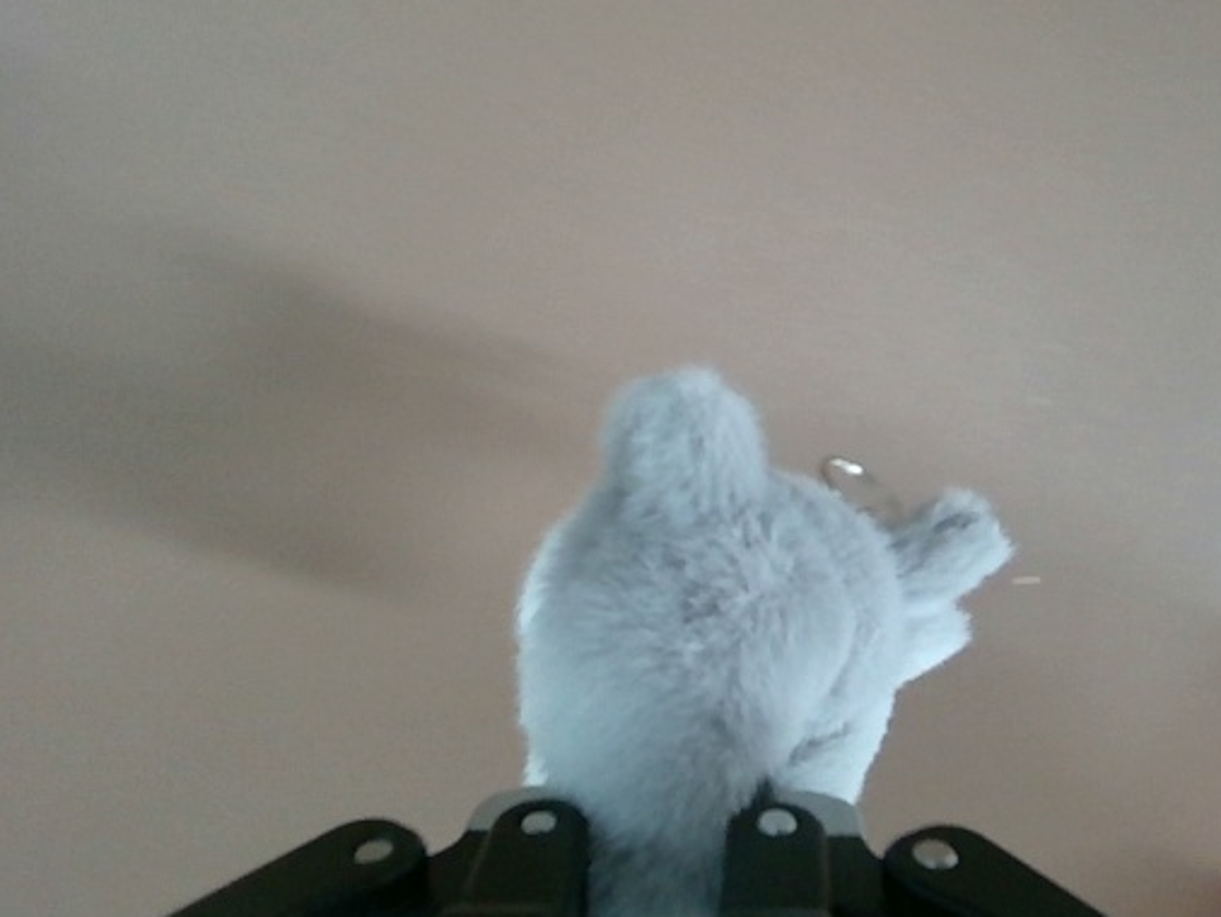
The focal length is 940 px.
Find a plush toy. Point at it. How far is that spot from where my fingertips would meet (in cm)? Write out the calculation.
Where the fingertips would meet: pixel (680, 788), depth ≈ 16.4 cm
Plush toy: pixel (722, 623), depth ≈ 13.2 cm
Forward = object depth − fingertip depth = 13.2 − 16.4 = -3.2 cm
Right of the fingertips ≈ 0.8 cm
Down from the fingertips ≈ -3.6 cm
Straight-line distance = √(forward² + right² + down²) = √((-3.2)² + 0.8² + (-3.6)²) = 4.9 cm
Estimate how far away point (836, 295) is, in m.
0.370
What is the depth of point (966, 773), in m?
0.448
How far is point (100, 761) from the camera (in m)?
0.319
